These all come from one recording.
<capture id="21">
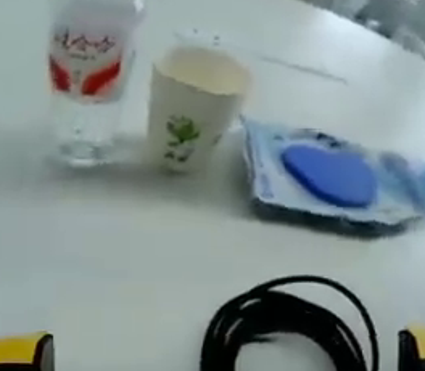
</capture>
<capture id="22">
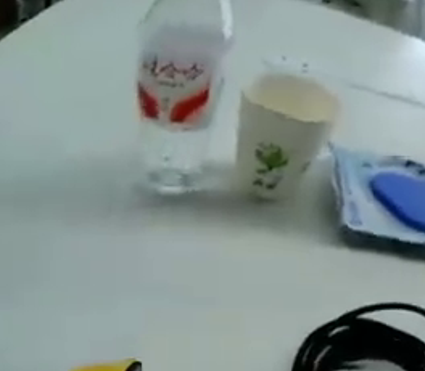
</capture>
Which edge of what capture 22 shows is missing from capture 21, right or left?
Left.
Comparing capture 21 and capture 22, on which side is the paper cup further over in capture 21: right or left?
Left.
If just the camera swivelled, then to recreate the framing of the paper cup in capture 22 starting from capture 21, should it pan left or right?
Left.
